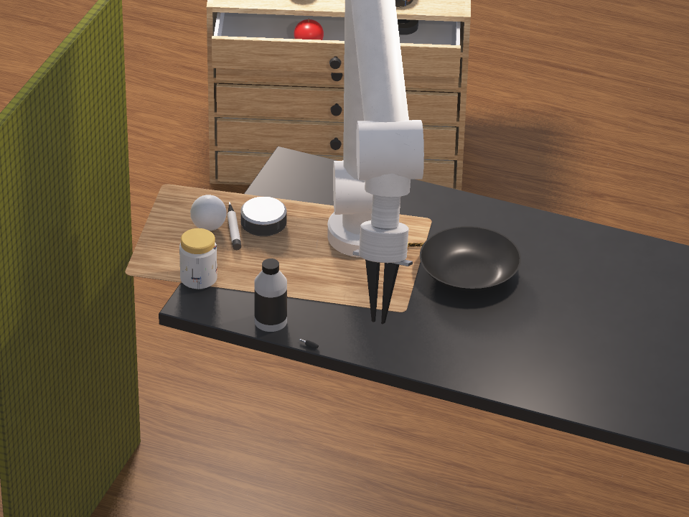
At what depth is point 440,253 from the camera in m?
4.878

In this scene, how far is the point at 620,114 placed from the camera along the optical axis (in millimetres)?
6813

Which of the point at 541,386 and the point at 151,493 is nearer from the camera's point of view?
the point at 541,386

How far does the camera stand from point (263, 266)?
4.650 meters

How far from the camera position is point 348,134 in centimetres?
477.6

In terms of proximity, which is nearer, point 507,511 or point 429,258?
point 429,258

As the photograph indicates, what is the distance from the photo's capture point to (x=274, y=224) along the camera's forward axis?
4912 millimetres

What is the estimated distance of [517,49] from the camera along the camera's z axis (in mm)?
7041

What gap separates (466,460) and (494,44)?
163.6cm

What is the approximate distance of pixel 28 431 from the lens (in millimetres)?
5179

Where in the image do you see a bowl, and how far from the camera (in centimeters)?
(470, 258), 488.2 centimeters

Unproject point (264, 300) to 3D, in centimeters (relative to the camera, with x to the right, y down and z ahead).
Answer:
(-14.0, 7.3, 467.1)

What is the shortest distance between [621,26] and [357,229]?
2444 millimetres

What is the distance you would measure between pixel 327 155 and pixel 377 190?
222.9 cm

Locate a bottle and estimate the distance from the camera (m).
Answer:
(270,297), 4.665 m

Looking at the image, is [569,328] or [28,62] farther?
[28,62]

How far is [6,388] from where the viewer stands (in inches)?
197.76

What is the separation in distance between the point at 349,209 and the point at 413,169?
46.3cm

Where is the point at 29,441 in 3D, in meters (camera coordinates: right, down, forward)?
(-0.614, 0.357, 5.194)
